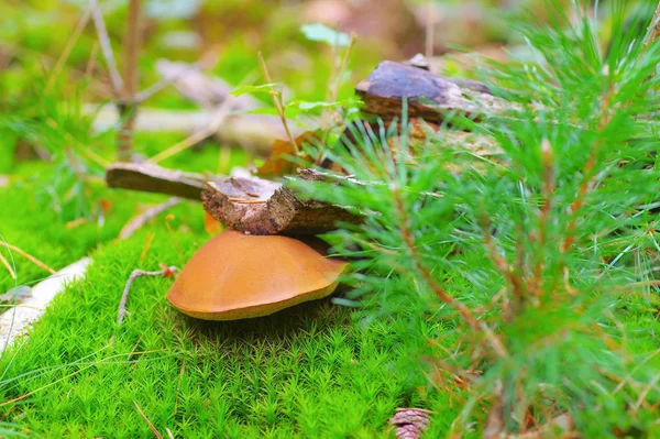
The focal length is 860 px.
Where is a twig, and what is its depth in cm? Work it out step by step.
Position in the image: (439, 287)
Endpoints: (393, 190), (498, 355)
Size in the image = √((498 − 393)² + (355 − 190)²) = 196 px
Physical size ≈ 8.0 cm
Depth = focal length × physical size / size in the image = 860 × 8.0 / 196 = 35.1 cm
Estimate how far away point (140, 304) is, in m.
0.475
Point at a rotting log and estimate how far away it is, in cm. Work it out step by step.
Position in the image: (238, 200)
Endpoints: (106, 172), (359, 222)
Size in the image = √((359 − 106)² + (222 − 172)²) = 258 px
Physical size ≈ 14.1 cm
Depth = focal length × physical size / size in the image = 860 × 14.1 / 258 = 47.0 cm
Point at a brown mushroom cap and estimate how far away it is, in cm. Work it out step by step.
Position in the image: (251, 276)
Endpoints: (169, 289), (345, 265)
Size in the image = √((345 − 169)² + (289 − 265)²) = 178 px
Physical size ≈ 8.9 cm
Depth = focal length × physical size / size in the image = 860 × 8.9 / 178 = 43.0 cm
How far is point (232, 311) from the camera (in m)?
0.420
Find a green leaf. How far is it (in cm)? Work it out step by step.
Position in the image: (326, 34)
Endpoints: (300, 28), (350, 42)
Size in the image = √((350 − 300)² + (42 − 28)²) = 52 px
Physical size ≈ 3.4 cm
Depth = focal length × physical size / size in the image = 860 × 3.4 / 52 = 56.2 cm
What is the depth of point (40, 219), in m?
0.622
